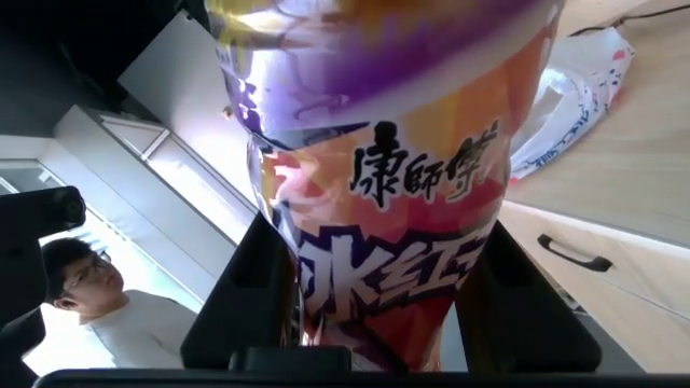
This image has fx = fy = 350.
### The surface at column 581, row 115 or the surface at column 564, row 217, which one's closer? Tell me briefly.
Closer: the surface at column 564, row 217

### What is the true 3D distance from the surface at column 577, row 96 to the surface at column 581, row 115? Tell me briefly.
Around 31 mm, point to point.

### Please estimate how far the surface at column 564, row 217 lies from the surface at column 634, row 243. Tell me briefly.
I'd say 85 mm.

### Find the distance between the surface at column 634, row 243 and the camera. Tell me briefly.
Approximately 291 mm.

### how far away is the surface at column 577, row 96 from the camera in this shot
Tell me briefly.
About 471 mm.

